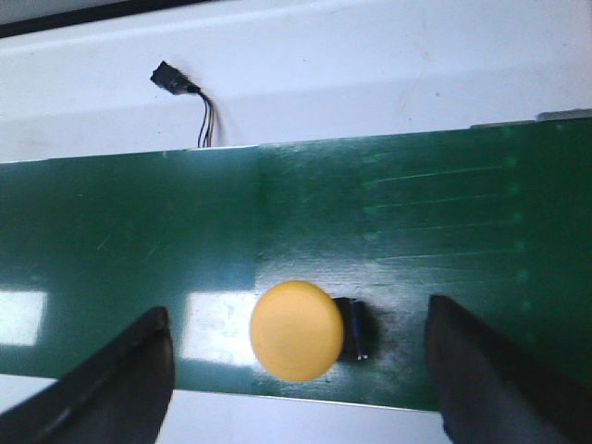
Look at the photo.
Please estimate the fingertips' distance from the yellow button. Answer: 67 mm
